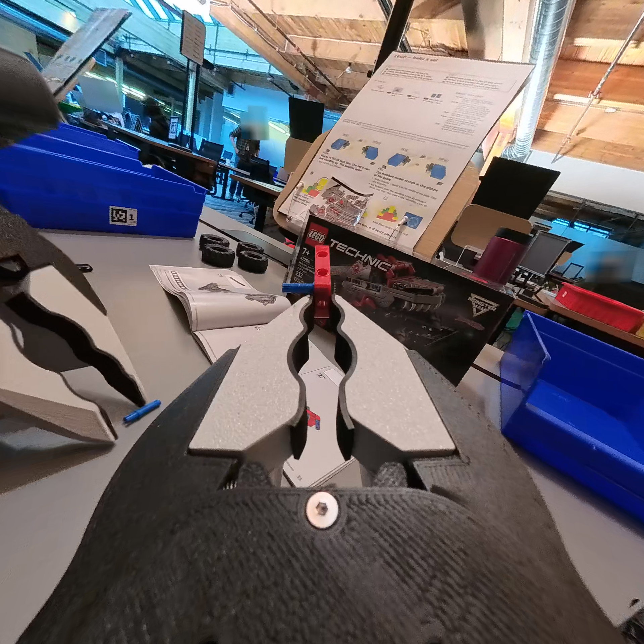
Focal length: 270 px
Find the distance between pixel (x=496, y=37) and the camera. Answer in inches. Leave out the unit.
113.1
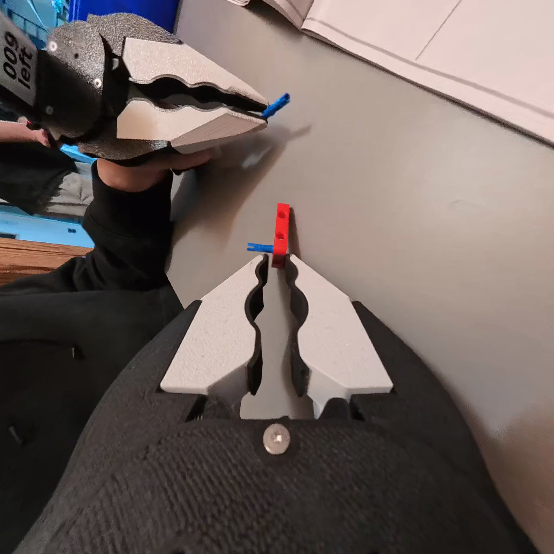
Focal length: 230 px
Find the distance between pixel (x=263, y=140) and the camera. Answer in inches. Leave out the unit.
7.2
